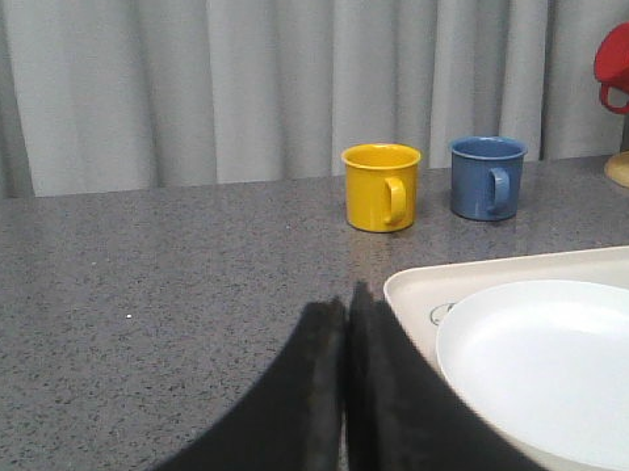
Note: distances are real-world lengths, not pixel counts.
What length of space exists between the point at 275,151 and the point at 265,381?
690 millimetres

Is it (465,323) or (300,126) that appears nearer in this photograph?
(465,323)

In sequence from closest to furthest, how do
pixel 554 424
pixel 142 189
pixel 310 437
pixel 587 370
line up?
pixel 310 437, pixel 554 424, pixel 587 370, pixel 142 189

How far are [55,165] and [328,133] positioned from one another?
1.019 feet

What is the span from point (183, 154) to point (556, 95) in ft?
1.54

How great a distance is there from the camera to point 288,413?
0.08 m

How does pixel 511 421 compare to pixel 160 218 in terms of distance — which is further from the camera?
pixel 160 218

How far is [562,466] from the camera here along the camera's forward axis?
32.6 cm

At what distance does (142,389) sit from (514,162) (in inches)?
15.60

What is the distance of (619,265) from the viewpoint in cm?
53.8

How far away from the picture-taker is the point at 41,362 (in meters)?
0.45

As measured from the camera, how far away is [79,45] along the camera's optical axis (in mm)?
687

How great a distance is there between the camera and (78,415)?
0.39m

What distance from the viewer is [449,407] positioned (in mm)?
79

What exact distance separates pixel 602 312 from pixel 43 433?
368 mm

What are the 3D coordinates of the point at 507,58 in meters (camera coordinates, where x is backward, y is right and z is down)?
(-0.763, 0.234, -0.215)

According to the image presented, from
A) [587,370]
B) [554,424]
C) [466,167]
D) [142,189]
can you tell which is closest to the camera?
[554,424]

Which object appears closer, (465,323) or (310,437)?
(310,437)

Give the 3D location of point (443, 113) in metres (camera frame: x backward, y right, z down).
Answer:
(-0.764, 0.155, -0.147)

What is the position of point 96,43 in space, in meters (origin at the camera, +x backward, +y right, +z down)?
(-0.688, -0.229, -0.203)

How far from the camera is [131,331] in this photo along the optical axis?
18.75 inches

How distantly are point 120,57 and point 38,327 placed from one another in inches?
13.06

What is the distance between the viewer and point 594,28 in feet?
2.50
